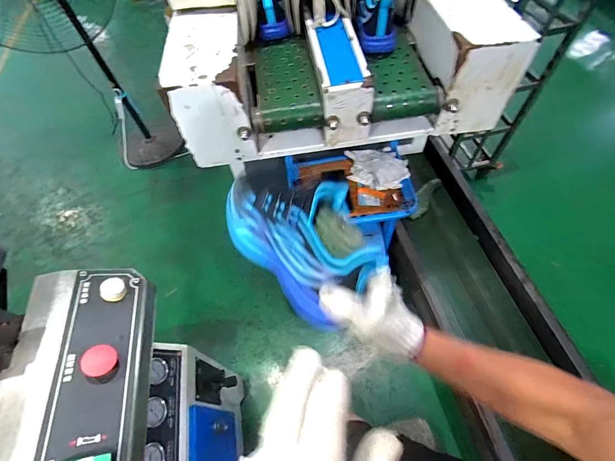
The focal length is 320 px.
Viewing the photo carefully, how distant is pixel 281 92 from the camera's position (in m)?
0.70

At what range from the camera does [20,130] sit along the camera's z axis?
6.597ft

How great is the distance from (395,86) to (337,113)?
0.14 metres

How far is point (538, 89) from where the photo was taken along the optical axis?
1324 mm

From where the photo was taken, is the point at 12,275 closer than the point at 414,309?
No

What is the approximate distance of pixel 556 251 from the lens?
1.61m

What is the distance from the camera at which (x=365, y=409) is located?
1222mm

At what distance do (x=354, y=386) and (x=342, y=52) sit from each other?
3.847 feet

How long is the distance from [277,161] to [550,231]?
57.57 inches

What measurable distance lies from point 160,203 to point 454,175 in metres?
1.61

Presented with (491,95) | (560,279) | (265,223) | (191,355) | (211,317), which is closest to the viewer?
(265,223)

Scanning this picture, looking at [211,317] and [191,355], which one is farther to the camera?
[211,317]

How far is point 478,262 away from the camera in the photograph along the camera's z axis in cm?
130.3

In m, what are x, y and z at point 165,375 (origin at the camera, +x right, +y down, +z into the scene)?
(-0.309, 0.317, 0.691)

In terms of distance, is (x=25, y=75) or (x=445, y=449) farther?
(x=25, y=75)

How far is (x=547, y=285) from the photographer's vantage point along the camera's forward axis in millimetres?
1644

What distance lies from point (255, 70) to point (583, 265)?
1795 mm

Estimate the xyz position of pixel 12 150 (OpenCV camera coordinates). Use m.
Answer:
(-1.836, -0.497, 1.979)

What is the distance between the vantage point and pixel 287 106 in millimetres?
670

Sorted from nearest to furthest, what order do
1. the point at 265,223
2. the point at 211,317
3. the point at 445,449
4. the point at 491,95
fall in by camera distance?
1. the point at 265,223
2. the point at 491,95
3. the point at 445,449
4. the point at 211,317

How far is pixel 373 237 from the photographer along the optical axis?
125.6 cm

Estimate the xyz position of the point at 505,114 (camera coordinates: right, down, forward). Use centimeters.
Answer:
(93.3, -54.4, 149.2)

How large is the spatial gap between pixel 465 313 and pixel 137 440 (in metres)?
1.12
